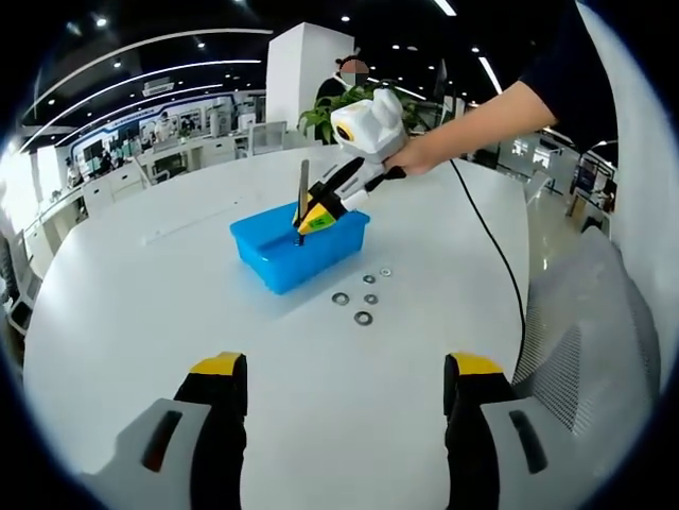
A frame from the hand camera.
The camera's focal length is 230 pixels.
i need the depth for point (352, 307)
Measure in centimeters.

24.4 centimeters

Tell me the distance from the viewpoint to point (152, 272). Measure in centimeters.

25.7 centimeters

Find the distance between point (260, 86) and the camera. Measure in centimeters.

417.5 centimeters

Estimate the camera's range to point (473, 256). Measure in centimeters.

34.1 centimeters

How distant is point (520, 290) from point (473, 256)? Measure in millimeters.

105 millimeters

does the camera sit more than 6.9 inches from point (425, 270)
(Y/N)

Y

